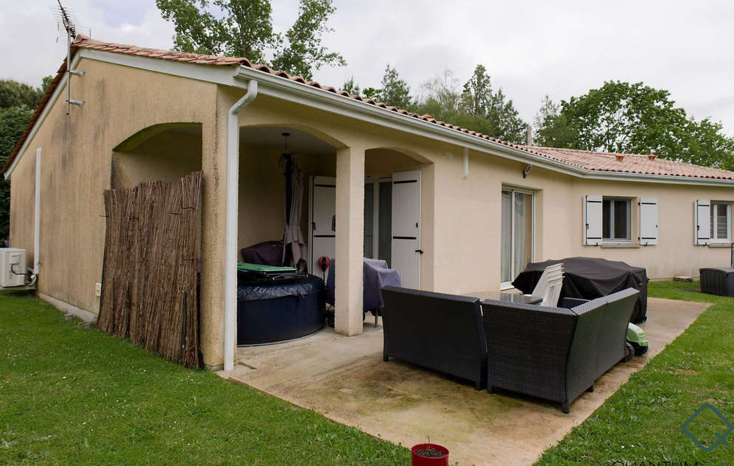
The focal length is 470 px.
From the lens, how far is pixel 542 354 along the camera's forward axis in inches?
129

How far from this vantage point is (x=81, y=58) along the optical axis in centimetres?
670

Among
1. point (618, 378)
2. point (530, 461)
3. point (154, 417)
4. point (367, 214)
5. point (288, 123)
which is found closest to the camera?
point (530, 461)

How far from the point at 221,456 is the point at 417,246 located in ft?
14.7

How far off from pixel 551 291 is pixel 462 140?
2657 mm

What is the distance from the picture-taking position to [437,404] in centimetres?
342

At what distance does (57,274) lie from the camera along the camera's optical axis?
7674 millimetres

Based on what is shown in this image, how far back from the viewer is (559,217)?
989cm

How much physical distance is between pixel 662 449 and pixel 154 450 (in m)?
2.93

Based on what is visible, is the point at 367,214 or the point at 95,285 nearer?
the point at 95,285

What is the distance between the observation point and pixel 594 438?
2.82 metres

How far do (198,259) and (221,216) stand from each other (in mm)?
434

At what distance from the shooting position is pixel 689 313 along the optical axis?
6799 mm

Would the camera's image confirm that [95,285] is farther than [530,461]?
Yes

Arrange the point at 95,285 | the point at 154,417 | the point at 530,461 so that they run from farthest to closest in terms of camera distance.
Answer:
the point at 95,285 > the point at 154,417 > the point at 530,461

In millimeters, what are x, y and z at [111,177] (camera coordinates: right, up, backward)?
(-3157, 688, -5893)

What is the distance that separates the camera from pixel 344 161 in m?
5.41

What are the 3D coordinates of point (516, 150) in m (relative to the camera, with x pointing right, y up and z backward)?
(2.50, 1.38, -7.69)

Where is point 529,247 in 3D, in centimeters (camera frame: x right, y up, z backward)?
(326, -29, -923)

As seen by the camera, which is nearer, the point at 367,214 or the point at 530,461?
the point at 530,461

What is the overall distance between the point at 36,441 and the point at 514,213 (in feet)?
25.6

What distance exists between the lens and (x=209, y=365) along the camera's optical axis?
14.0 feet

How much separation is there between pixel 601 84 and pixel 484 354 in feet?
97.9
